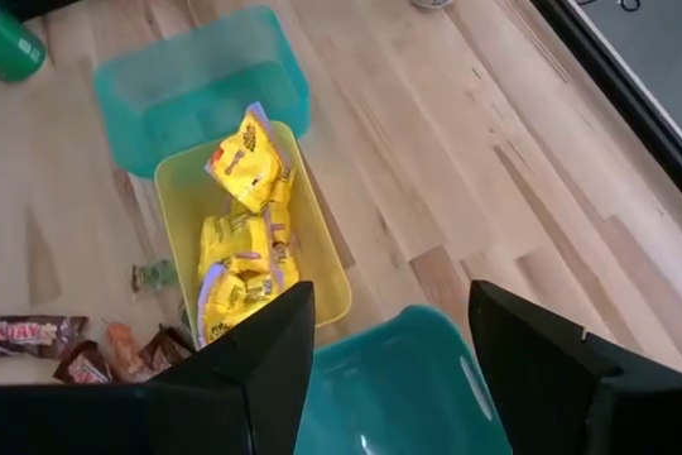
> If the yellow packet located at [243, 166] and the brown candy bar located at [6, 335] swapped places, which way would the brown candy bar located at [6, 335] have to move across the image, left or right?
right
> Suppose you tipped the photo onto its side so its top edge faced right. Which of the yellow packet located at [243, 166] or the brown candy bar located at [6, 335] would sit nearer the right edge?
the yellow packet
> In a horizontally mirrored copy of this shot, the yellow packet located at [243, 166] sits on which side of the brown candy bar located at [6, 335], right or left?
left
